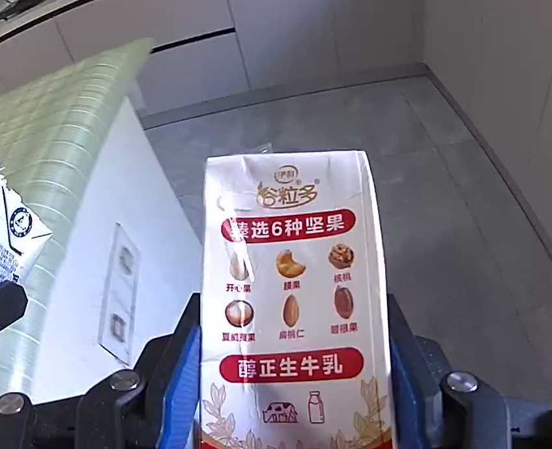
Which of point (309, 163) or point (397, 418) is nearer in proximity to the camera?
point (397, 418)

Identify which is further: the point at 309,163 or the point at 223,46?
the point at 223,46

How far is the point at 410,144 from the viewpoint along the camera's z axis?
154.7 cm

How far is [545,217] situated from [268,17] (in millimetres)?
1330

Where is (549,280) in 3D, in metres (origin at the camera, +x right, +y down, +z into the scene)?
(0.863, 0.191, 1.055)

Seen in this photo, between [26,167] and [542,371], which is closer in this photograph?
[26,167]

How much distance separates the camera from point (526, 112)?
3.358 ft

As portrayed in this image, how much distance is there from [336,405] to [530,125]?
1248 millimetres

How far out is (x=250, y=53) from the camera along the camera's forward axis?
5.512ft

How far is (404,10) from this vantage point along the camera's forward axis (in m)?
1.546

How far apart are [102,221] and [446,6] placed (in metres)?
1.504

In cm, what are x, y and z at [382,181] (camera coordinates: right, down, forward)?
(39.4, -15.8, 144.7)

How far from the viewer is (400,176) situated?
1.445 metres

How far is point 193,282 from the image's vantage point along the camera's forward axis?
827 millimetres

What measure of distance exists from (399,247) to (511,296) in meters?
0.401

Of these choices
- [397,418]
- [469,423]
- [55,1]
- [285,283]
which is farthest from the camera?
[55,1]

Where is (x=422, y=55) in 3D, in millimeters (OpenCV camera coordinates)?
(712, -819, 1736)

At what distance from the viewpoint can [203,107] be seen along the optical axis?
1888 mm

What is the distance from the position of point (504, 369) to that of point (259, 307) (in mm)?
1108

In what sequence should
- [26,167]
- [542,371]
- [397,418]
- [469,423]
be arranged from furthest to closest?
1. [542,371]
2. [26,167]
3. [397,418]
4. [469,423]

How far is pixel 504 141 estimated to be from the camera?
121.5 centimetres

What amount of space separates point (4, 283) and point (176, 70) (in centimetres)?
176.3

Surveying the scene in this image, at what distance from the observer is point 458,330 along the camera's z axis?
103.8 cm
